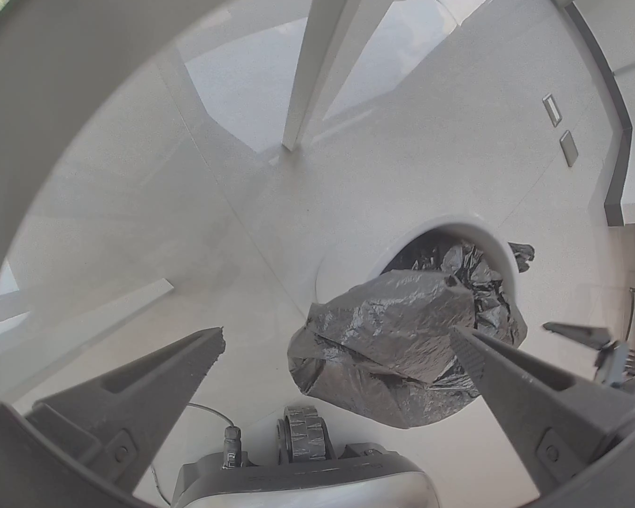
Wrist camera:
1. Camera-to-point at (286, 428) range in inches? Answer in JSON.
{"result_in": 14.8}
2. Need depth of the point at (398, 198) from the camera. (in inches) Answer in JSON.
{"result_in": 18.0}
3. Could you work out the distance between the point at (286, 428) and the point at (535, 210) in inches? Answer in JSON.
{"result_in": 32.9}
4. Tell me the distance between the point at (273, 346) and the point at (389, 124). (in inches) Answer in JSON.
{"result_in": 19.0}
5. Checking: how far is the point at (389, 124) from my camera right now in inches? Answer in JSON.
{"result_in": 17.2}
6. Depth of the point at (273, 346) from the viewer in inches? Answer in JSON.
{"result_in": 17.0}
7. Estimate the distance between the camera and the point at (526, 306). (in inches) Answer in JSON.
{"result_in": 23.2}
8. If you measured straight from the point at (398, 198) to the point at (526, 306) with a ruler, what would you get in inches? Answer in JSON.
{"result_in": 22.2}
